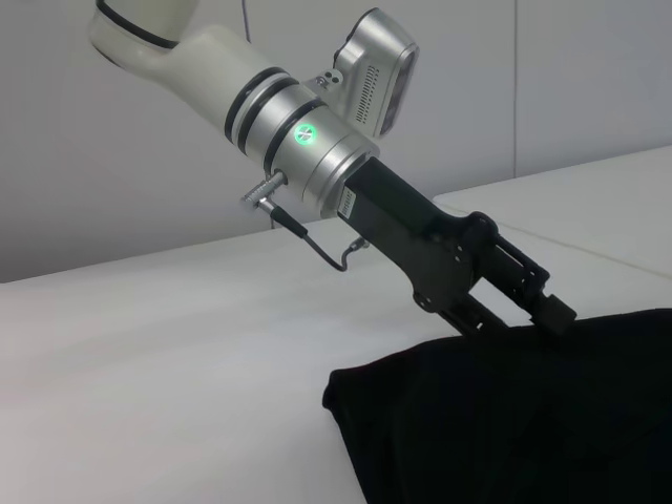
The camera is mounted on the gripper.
Is pixel (638, 483) less than 130 mm from the camera?
No.

depth of pixel (160, 424)
398 mm.

Estimate depth: pixel (106, 411).
420 mm.

